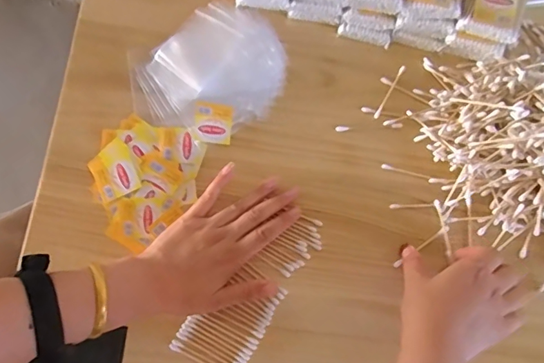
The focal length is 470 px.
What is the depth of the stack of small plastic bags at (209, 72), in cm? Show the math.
Opposite edges: (134, 70), (286, 70)
Physical size ≈ 16.5 cm
Apparent size = 286 - 134 = 152 px
Distance from the camera = focal length × physical size / apparent size = 470 × 16.5 / 152 = 51.0 cm
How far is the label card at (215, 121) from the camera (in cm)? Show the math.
Opposite edges: (212, 103), (212, 144)
Physical size ≈ 4.4 cm
Apparent size = 144 - 103 = 41 px
Distance from the camera = focal length × physical size / apparent size = 470 × 4.4 / 41 = 50.4 cm
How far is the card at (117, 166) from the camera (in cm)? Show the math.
Opposite edges: (102, 147), (125, 195)
Physical size ≈ 5.7 cm
Apparent size = √((125 - 102)² + (195 - 147)²) = 53 px
Distance from the camera = focal length × physical size / apparent size = 470 × 5.7 / 53 = 50.5 cm
